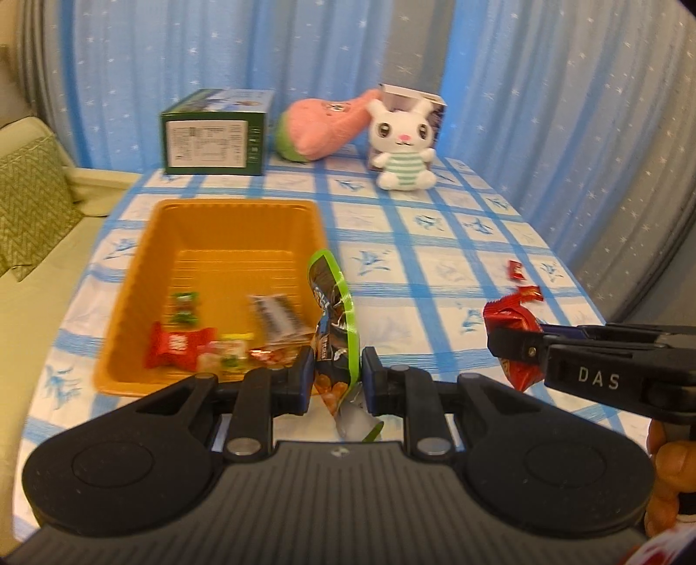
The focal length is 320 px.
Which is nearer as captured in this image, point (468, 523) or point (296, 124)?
point (468, 523)

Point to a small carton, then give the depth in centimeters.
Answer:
(438, 116), 60.1 centimeters

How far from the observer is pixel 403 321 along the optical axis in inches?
14.99

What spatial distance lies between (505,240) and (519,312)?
0.434 m

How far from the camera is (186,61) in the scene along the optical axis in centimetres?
74.2

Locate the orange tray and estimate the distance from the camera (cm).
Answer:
(129, 281), 27.0 cm

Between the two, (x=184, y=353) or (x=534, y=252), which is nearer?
(x=184, y=353)

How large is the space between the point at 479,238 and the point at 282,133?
0.441m

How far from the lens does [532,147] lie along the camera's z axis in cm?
79.1

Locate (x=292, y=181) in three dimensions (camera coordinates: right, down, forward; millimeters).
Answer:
(-88, -179, 597)

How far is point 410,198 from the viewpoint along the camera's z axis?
2.010 feet

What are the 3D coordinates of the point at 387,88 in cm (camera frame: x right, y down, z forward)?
(10.1, -39.3, 59.7)

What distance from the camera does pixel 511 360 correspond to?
0.176 metres

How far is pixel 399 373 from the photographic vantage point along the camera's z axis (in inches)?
3.99

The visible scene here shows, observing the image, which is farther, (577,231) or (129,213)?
(577,231)

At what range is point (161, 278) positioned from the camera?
1.110 feet

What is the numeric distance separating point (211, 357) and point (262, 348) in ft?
0.164

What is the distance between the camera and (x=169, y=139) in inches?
20.18

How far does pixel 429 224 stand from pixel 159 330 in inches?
17.80
